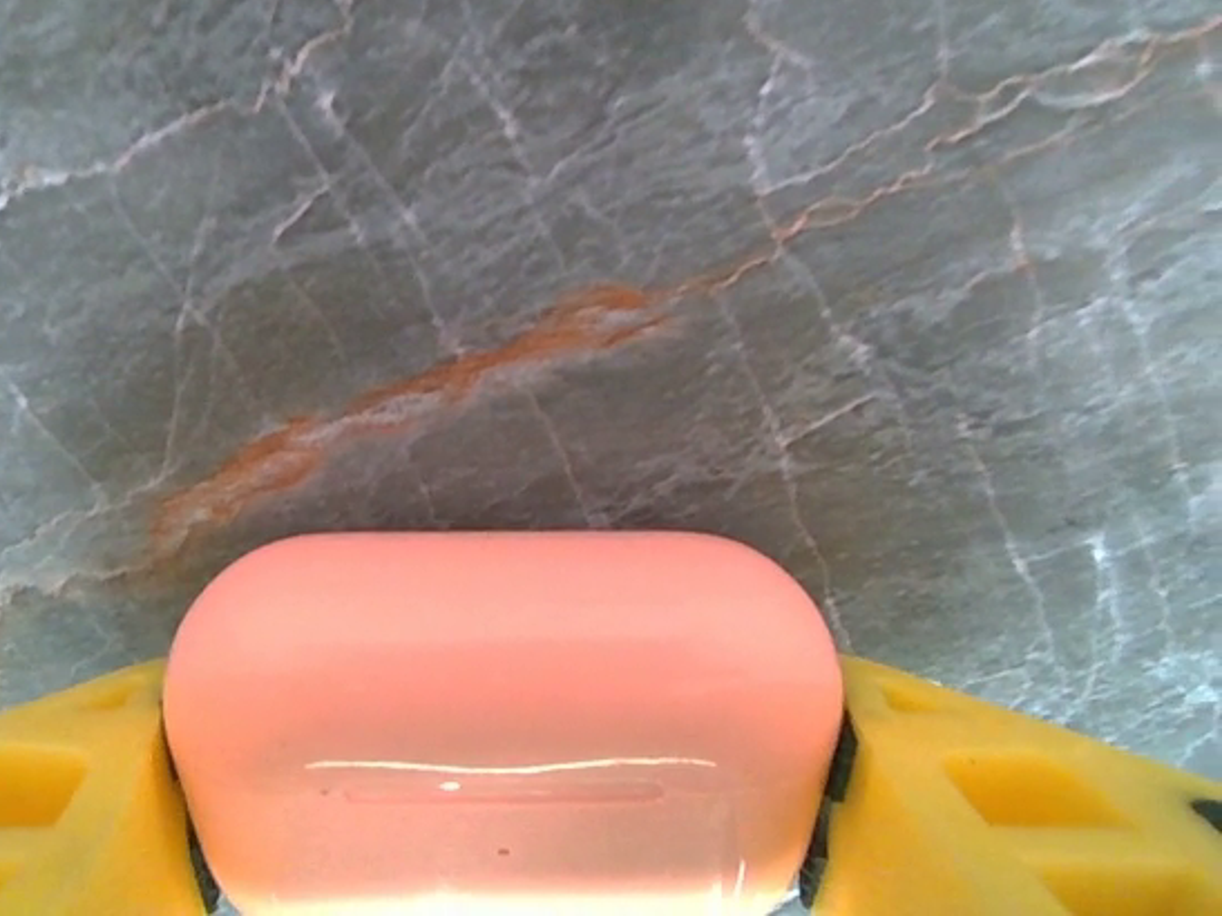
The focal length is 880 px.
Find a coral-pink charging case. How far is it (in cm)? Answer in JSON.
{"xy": [421, 720], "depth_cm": 6.8}
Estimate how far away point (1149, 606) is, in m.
0.091
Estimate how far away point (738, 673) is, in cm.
6.9
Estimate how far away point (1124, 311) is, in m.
0.076
